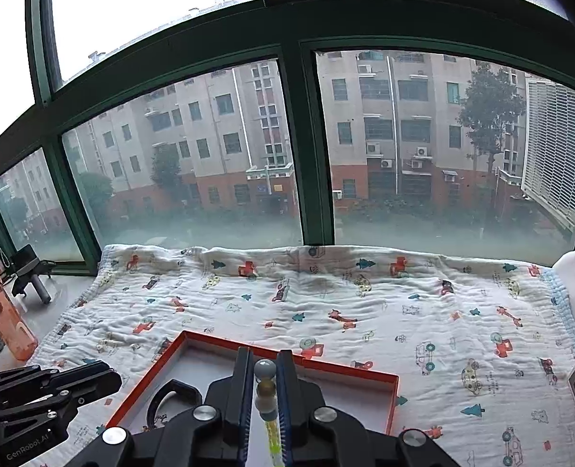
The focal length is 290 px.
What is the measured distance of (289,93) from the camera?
1.338 ft

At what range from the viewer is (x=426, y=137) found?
424 mm

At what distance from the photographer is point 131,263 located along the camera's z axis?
0.595 m

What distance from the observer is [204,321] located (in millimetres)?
439

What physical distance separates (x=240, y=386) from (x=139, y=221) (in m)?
0.643

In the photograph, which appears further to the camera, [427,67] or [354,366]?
[427,67]

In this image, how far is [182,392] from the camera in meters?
0.306

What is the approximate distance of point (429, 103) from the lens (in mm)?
396

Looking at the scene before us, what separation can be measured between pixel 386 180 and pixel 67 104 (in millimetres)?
669

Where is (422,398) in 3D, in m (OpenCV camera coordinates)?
(0.163, 0.182, 0.274)

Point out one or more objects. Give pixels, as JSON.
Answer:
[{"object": "necklace", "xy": [268, 405]}]

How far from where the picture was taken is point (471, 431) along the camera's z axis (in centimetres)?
21.8

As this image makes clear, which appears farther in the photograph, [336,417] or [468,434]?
[468,434]

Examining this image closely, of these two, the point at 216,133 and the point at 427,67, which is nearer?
the point at 427,67

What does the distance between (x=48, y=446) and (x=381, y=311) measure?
16.80 inches

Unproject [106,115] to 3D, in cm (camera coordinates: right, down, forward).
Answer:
(-37.7, -27.1, 50.9)

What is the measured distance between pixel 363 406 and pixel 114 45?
2.552 ft

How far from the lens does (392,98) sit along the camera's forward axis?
408 millimetres
